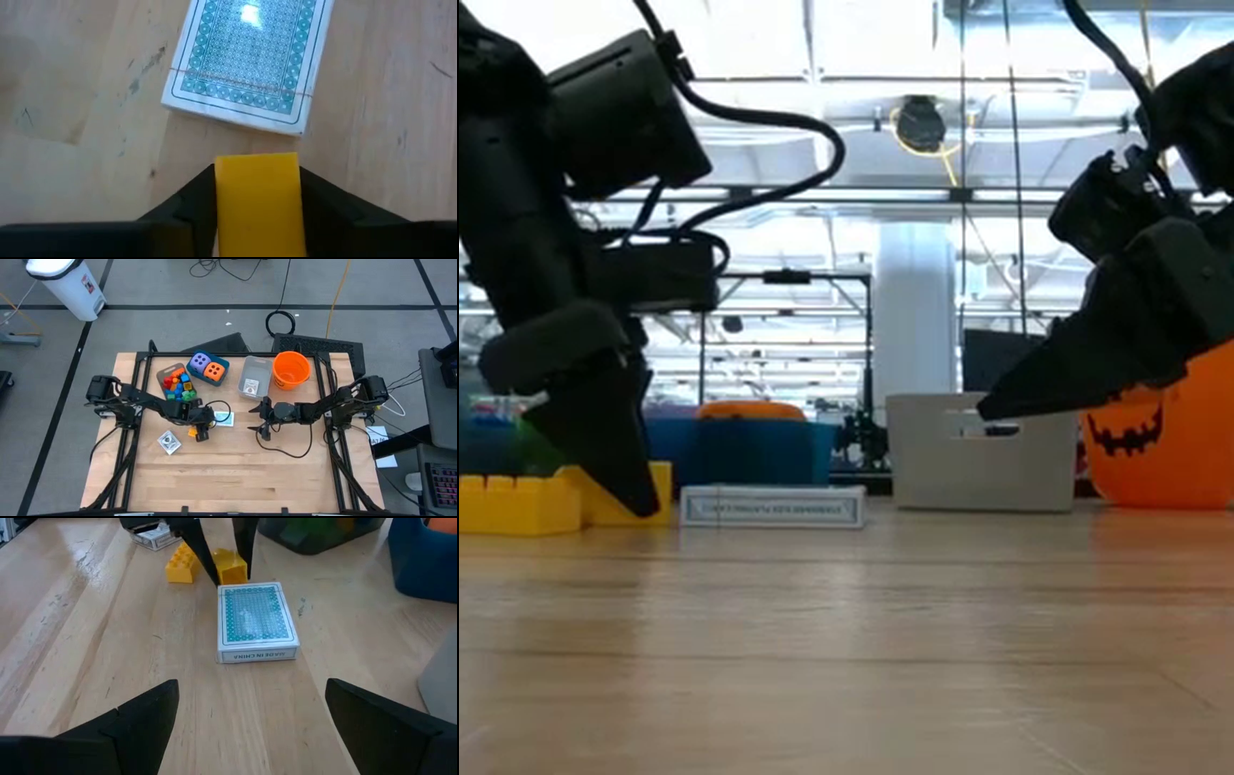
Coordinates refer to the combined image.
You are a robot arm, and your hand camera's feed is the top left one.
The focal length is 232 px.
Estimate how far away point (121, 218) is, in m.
0.12
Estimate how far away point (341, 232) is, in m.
0.06
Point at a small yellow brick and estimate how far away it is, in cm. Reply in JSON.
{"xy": [257, 203], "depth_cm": 8.4}
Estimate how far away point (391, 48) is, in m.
0.12
